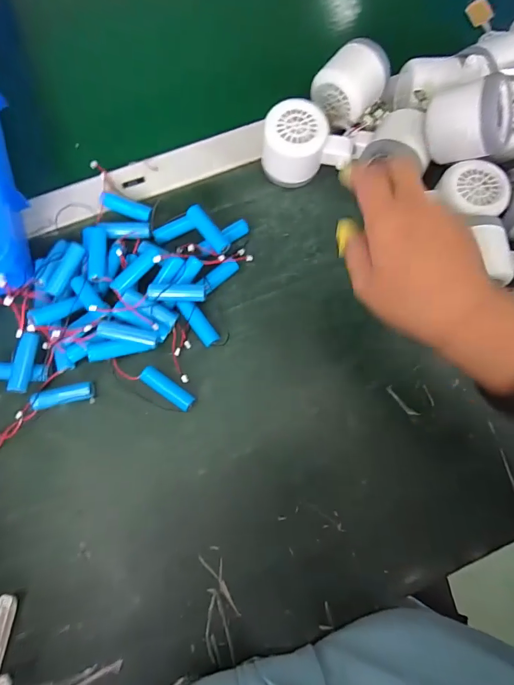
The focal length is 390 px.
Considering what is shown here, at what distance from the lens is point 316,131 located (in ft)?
1.126

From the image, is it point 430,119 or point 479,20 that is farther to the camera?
point 479,20

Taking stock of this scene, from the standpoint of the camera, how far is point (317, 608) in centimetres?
29.4

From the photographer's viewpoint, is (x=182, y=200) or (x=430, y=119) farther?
(x=182, y=200)

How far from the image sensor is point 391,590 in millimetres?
291

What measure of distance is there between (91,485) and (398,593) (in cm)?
25.4

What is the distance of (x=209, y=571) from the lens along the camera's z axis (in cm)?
30.0

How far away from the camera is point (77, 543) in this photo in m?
0.305

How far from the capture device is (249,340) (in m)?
0.349

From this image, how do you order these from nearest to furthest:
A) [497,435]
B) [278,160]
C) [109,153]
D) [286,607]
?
[286,607], [497,435], [278,160], [109,153]

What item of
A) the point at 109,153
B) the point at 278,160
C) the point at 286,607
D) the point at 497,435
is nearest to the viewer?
the point at 286,607

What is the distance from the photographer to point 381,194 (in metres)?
0.258

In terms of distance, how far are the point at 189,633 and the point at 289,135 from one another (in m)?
0.414

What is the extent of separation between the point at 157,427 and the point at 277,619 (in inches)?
6.88

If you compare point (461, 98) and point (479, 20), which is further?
point (479, 20)

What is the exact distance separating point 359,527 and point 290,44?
643 mm

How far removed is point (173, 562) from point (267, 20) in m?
0.688

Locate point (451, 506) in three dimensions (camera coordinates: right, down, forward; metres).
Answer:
(0.157, 0.133, 0.311)

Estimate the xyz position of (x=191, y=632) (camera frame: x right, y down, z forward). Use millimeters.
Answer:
(-50, 219, 291)

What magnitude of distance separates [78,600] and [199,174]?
0.391 meters

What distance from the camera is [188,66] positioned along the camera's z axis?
56.5 cm

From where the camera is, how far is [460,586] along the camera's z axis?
1002 mm

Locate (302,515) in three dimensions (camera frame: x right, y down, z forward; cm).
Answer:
(3.7, 14.0, 31.1)
